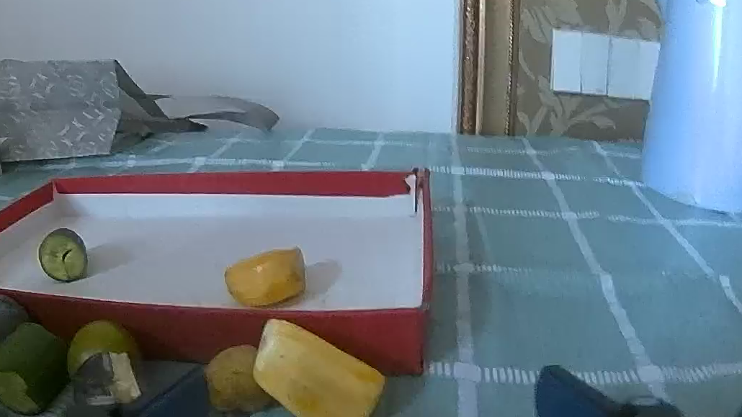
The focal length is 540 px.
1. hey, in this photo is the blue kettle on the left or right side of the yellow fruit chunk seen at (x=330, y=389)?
right
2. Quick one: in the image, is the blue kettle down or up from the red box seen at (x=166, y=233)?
up
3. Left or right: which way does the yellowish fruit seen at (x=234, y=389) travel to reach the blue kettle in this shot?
right
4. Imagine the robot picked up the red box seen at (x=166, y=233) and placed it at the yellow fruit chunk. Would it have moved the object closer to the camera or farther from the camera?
closer
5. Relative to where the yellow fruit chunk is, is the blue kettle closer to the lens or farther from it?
farther
